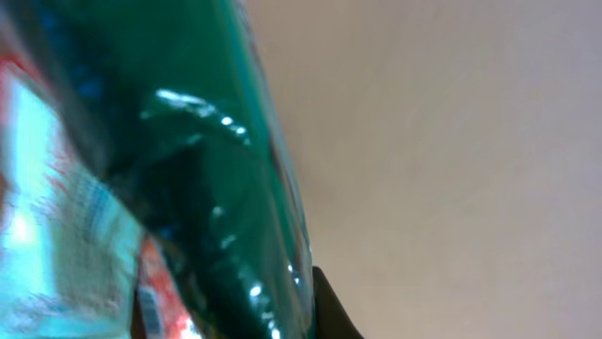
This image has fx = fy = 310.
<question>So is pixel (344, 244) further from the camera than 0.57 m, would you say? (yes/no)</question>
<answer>no</answer>
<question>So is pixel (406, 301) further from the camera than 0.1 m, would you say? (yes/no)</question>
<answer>yes</answer>
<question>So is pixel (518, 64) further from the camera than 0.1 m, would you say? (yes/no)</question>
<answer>yes</answer>
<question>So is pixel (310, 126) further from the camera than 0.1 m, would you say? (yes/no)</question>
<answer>yes</answer>
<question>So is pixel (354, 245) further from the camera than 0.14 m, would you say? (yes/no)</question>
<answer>yes</answer>
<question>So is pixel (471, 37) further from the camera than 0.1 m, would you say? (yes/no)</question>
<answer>yes</answer>
